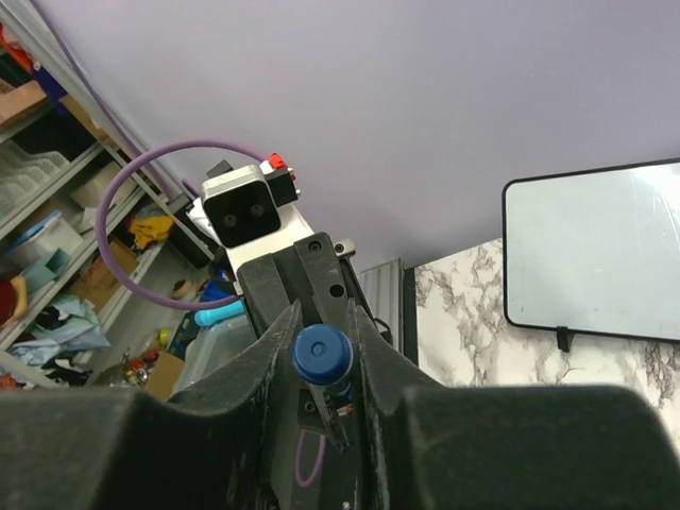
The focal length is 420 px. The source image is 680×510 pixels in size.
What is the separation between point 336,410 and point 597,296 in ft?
1.568

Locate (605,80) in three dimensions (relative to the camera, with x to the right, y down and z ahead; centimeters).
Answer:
(39.2, -26.4, 61.6)

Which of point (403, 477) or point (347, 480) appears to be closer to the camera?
point (403, 477)

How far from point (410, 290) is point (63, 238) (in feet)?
6.649

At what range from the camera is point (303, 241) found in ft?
0.817

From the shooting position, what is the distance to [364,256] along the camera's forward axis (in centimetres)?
89.5

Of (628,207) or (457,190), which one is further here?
(457,190)

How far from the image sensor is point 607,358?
0.522 metres

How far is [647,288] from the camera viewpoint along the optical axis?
487 mm

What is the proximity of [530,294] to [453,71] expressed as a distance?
35.0cm

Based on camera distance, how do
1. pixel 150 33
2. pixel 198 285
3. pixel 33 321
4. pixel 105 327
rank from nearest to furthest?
1. pixel 150 33
2. pixel 33 321
3. pixel 105 327
4. pixel 198 285

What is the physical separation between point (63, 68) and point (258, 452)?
2.663 feet

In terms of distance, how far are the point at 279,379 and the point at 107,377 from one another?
2.529 metres

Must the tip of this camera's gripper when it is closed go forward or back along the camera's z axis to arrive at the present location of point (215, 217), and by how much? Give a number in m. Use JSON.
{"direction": "forward", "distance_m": 0.107}

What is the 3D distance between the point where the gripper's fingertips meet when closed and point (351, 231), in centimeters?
70.3

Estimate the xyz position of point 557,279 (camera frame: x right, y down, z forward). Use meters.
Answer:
(0.287, 0.030, 0.556)

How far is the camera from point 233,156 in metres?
0.748

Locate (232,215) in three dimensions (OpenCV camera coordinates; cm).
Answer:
(-6.9, -2.6, 25.9)

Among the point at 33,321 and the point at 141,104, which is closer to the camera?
the point at 141,104

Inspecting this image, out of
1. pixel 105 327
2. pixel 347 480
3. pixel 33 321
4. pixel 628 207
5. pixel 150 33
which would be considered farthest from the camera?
pixel 105 327

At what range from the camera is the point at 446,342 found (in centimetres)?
67.4

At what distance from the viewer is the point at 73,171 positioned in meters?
2.286

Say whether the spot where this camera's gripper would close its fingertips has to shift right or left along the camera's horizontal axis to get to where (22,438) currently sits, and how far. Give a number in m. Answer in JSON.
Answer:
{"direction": "left", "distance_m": 0.019}

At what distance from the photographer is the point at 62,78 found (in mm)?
675

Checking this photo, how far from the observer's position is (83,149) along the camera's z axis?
2.464 m

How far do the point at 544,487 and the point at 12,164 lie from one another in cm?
276.7

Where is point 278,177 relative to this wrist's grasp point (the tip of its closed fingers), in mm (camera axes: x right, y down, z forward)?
(-35, -70, 117)
